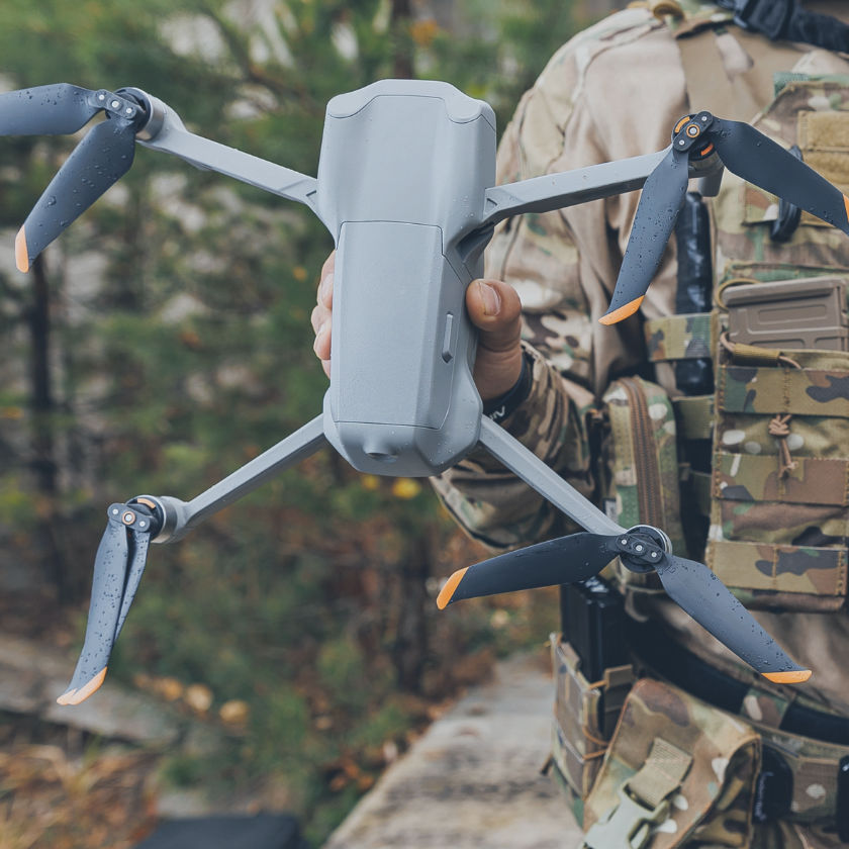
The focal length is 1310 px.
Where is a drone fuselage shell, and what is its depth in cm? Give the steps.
Location: (404, 271)
Opposite edges: (398, 474), (407, 80)
Span in pixels = sqrt((407 - 398)^2 + (474 - 80)^2) = 394 px
Real span ≈ 19.5 cm
Distance = focal length * real span / span in pixels = 1310 * 19.5 / 394 = 64.8 cm
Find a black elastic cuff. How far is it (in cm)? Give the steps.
Location: (511, 394)
Opposite edges: (492, 419), (531, 368)
Span in pixels = sqrt((531 - 492)^2 + (419 - 368)^2) = 64 px
Real span ≈ 3.6 cm
Distance = focal length * real span / span in pixels = 1310 * 3.6 / 64 = 73.7 cm
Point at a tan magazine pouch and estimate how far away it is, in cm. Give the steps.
Location: (583, 719)
Opposite edges: (573, 650), (579, 820)
Span in pixels = sqrt((579 - 573)^2 + (820 - 650)^2) = 170 px
Real span ≈ 10.9 cm
Distance = focal length * real span / span in pixels = 1310 * 10.9 / 170 = 84.0 cm
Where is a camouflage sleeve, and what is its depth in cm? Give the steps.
Location: (572, 261)
Opposite edges: (511, 544), (629, 10)
Span in pixels = sqrt((629 - 511)^2 + (544 - 10)^2) = 547 px
Real span ≈ 34.3 cm
Distance = focal length * real span / span in pixels = 1310 * 34.3 / 547 = 82.1 cm
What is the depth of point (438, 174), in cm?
64.6
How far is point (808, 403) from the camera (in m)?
0.754
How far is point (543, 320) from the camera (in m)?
0.824
